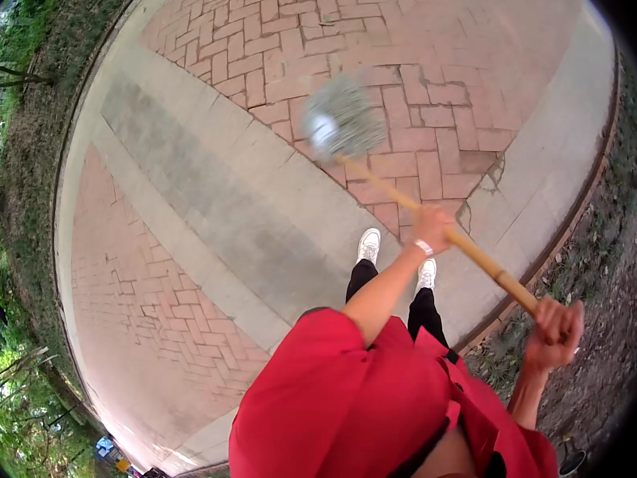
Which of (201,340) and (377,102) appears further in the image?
(201,340)

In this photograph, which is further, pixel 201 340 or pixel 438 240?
pixel 201 340

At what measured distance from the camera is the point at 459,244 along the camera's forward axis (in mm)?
378

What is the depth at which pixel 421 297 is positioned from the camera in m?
1.085

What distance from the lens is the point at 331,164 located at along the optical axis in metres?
1.105

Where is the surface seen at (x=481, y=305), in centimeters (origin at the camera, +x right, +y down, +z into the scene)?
(97.1, 39.4, 118.2)

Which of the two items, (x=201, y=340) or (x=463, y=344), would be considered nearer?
(x=463, y=344)

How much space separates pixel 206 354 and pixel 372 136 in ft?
5.889

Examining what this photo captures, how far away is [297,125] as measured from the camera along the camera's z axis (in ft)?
3.560

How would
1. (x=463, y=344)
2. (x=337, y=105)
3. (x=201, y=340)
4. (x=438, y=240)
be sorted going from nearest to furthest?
(x=438, y=240)
(x=337, y=105)
(x=463, y=344)
(x=201, y=340)

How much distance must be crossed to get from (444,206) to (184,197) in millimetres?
1466

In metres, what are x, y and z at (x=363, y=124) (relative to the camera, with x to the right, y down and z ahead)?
(0.215, -0.518, 1.023)

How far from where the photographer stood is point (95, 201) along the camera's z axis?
150.4 cm

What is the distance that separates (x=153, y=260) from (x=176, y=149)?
800mm

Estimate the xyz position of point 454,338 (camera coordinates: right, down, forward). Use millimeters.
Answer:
(806, 578, 1193)

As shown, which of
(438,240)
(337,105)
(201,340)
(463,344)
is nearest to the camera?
(438,240)

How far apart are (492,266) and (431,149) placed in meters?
0.879

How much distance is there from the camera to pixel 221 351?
1.502 metres

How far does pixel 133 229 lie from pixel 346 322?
178.5 cm

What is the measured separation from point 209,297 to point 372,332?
132.5cm

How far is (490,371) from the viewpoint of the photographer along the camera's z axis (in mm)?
1130

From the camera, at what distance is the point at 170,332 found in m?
1.573

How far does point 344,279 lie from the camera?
1251mm
